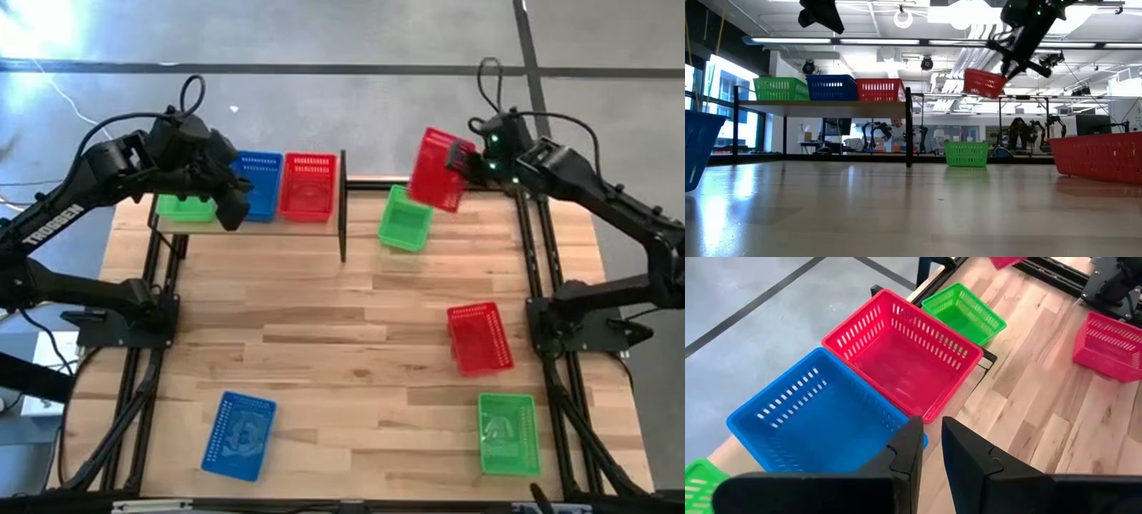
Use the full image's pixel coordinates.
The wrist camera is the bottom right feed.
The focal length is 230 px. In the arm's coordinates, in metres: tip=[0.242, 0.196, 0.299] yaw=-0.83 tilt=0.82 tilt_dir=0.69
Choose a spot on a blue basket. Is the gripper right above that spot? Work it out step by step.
Blue basket: at (821, 421)
Spot straight below the gripper: (912, 482)
Gap right in the image ≈ -0.111 m
Gap up in the image ≈ 0.053 m
Image right, in the arm's axes = (cos(yaw), sin(yaw)) = (cos(-0.83), sin(-0.83)) = (0.675, -0.738)
Image up, in the arm's axes = (-sin(yaw), cos(yaw)) = (0.738, 0.675)
Move = gap right · image right + gap up · image up = -0.111 · (0.675, -0.738) + 0.053 · (0.738, 0.675) = (-0.036, 0.118) m
Target = tip + move = (0.242, 0.196) + (-0.036, 0.118) = (0.206, 0.314) m
Distance to move = √((-0.036)² + 0.118²) = 0.123 m
Lined up (within 0.02 m)? 0.123 ≥ 0.02, so no
